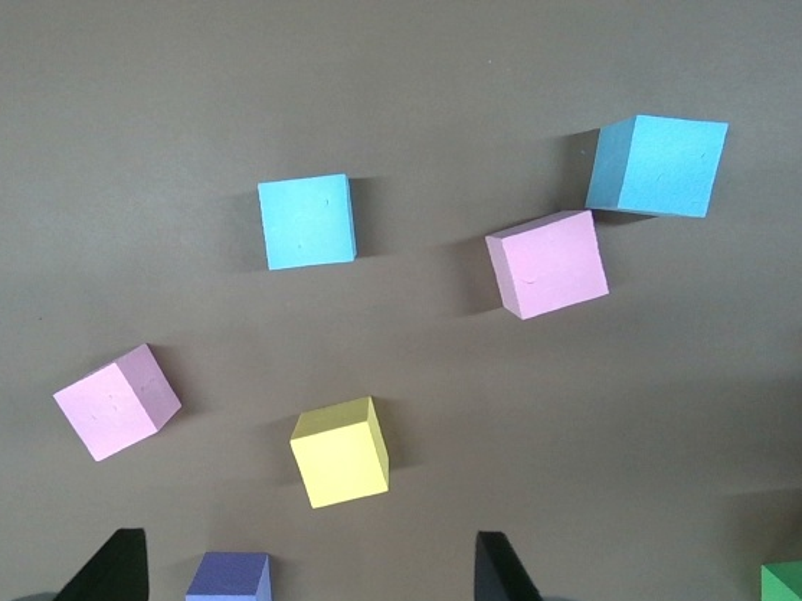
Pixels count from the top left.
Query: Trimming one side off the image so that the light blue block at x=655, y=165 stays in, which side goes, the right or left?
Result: left
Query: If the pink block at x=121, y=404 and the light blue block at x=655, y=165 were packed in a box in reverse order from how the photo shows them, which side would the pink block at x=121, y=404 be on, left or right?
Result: right
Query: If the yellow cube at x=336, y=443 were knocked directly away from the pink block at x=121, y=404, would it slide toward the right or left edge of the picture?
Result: right
